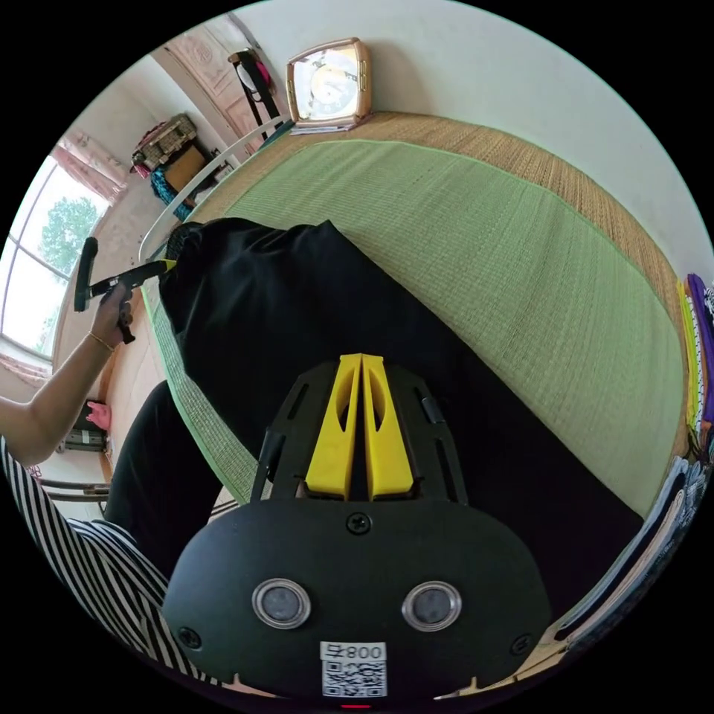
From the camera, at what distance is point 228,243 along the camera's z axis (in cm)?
31.0

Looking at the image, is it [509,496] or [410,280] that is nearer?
[509,496]

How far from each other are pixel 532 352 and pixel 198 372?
454mm

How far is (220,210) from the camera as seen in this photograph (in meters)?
0.43

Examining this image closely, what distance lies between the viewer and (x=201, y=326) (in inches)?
11.36

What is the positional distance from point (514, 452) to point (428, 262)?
0.24 meters

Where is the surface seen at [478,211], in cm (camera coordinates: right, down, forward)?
(18.3, -23.4, 23.5)

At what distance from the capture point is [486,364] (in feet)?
0.66

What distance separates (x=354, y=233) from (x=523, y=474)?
1.246ft

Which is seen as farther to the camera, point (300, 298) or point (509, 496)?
point (300, 298)

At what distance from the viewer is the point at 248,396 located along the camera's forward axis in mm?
245

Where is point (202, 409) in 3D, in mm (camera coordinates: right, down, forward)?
(-237, 66, 262)

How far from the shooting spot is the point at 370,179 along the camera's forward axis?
30.3 centimetres

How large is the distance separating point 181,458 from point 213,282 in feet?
1.02

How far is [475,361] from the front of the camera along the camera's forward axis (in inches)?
7.55

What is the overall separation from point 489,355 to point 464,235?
0.17 meters

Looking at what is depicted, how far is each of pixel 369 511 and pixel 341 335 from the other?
20.0cm

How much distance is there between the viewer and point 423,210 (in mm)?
259

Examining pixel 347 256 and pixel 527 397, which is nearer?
pixel 527 397

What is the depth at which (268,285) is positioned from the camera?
26.8cm

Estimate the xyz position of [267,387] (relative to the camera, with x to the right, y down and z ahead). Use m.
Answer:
(-0.112, 0.026, 0.241)
